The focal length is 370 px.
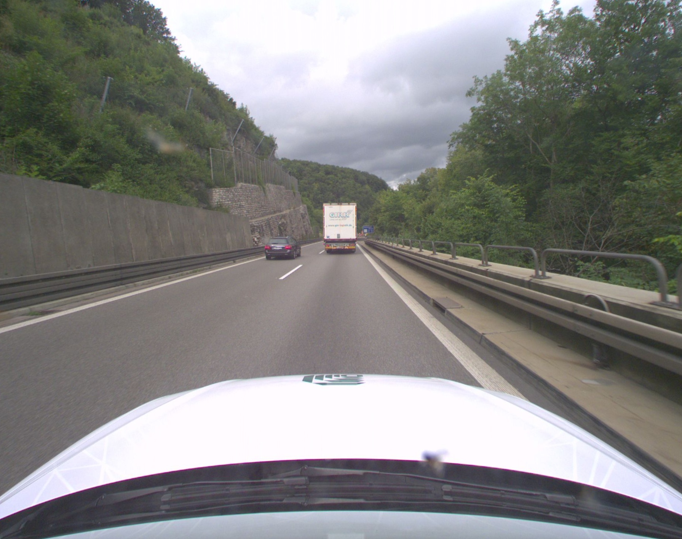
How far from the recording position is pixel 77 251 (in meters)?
9.94

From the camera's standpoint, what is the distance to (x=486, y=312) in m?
6.42

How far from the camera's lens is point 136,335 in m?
5.84

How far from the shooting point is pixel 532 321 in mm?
5166

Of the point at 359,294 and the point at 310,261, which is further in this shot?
the point at 310,261

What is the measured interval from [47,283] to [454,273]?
9.24 meters

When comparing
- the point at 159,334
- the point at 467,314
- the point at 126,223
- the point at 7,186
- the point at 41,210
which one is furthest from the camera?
the point at 126,223

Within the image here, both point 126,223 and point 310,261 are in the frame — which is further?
point 310,261

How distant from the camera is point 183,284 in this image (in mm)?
11537

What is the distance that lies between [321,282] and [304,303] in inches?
143

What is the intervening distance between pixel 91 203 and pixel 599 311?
485 inches

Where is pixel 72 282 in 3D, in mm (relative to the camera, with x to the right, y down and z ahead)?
(-6855, 323, 9257)

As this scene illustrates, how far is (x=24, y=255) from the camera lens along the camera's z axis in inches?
327

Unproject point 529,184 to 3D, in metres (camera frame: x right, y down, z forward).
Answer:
(15.70, -7.01, 30.82)

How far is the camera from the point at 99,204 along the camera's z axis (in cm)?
1098

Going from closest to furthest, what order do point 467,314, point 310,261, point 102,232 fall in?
point 467,314
point 102,232
point 310,261

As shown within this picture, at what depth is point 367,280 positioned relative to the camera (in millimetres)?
12166

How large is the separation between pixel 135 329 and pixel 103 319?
1.34m

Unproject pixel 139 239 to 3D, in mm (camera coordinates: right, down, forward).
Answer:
(-7298, -1076, 13062)

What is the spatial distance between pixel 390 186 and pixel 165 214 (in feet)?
127

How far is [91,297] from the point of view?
31.3 ft

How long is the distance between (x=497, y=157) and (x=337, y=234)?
20.2 metres

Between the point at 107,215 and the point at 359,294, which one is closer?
the point at 359,294
